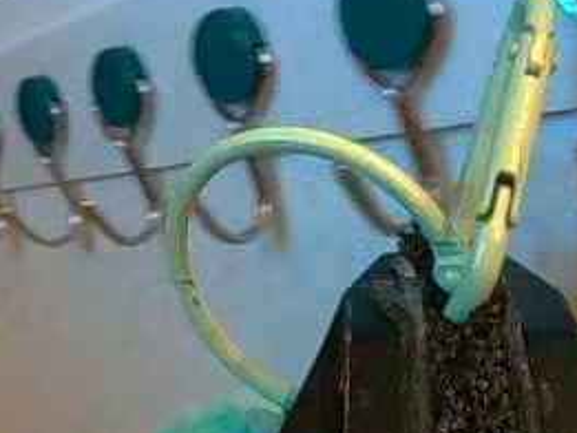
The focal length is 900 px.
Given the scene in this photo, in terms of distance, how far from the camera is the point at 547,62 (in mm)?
89

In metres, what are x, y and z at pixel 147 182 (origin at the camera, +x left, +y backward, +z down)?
(0.032, -0.209, -0.008)

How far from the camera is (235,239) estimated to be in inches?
7.41

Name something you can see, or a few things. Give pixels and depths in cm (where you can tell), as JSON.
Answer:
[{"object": "thin green ring", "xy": [244, 204]}, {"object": "pale green carabiner", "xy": [500, 153], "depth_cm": 8.5}]

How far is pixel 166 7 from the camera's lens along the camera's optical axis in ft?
0.61

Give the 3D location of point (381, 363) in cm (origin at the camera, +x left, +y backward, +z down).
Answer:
(-0.9, -8.2, 1.3)

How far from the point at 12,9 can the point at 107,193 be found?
0.06 meters

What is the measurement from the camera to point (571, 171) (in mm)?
123

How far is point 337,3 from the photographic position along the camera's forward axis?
0.14 metres

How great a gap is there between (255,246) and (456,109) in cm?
6.5

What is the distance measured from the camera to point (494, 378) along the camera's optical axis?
8.1 centimetres

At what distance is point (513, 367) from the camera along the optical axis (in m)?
0.08

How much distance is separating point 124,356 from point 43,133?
6.2cm

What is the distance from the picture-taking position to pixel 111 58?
201 millimetres
